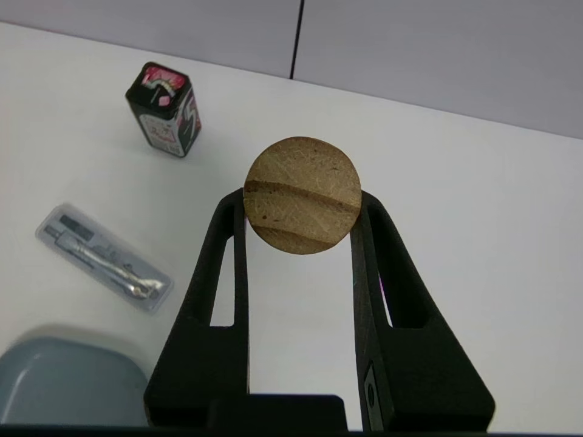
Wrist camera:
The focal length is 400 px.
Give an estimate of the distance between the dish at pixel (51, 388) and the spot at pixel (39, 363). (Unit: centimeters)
2.2
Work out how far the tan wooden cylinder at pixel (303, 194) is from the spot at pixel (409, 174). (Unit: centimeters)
33.5
